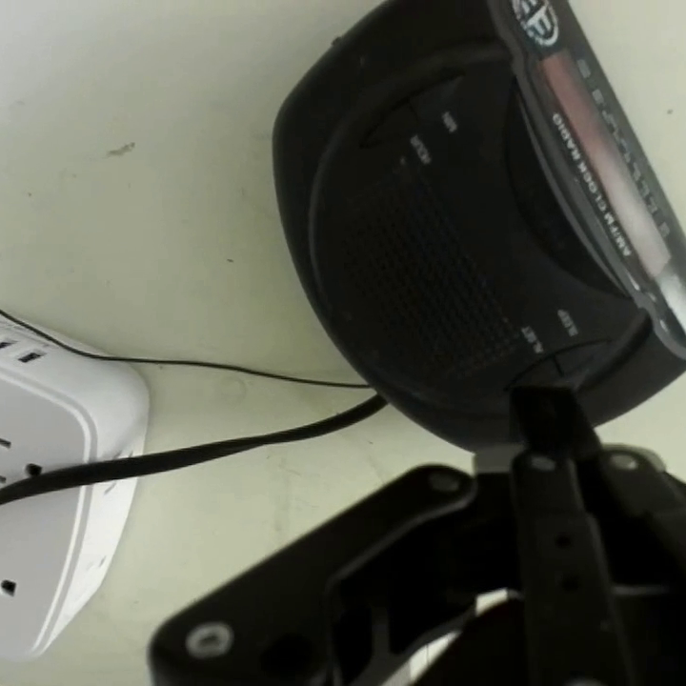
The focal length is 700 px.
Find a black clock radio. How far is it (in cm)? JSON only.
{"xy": [499, 272], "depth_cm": 18.6}
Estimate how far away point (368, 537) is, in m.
0.105
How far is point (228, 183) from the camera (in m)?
0.234
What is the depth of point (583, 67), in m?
0.198
